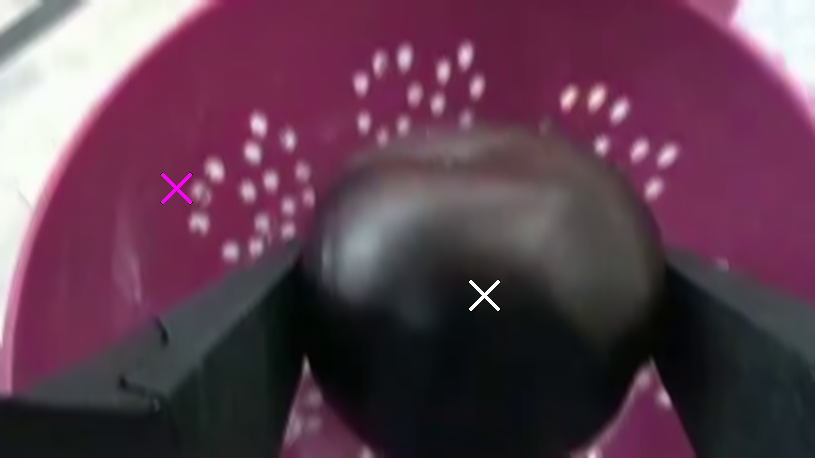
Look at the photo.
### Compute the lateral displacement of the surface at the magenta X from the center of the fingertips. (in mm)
left 67

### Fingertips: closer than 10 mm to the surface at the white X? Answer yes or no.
no

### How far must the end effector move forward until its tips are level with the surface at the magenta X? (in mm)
41

